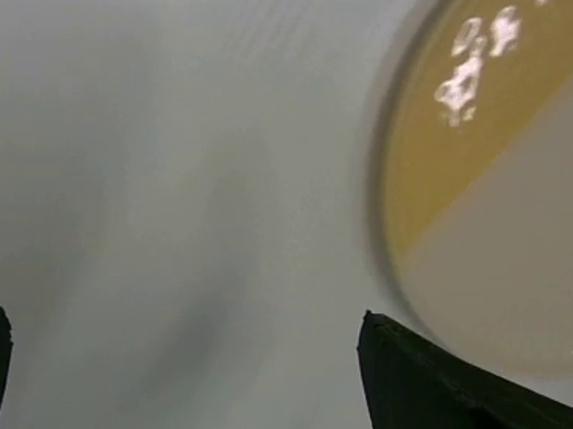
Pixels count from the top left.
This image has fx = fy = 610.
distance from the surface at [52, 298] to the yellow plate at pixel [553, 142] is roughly 21.5 cm
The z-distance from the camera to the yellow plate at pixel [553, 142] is 27.0 cm.
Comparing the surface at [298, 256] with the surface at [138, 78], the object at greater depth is the surface at [298, 256].
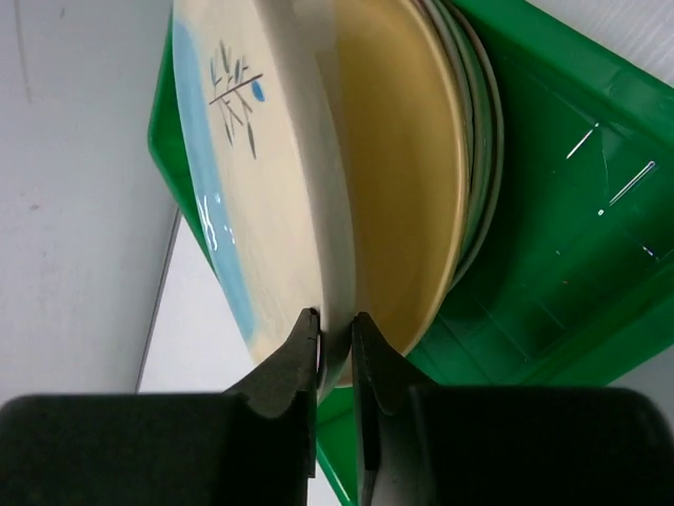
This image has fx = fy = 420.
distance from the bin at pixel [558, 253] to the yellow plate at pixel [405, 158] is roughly 8.6 cm
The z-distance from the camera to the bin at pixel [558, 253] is 19.1 cm.
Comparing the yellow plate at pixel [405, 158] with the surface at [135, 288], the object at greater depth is the surface at [135, 288].
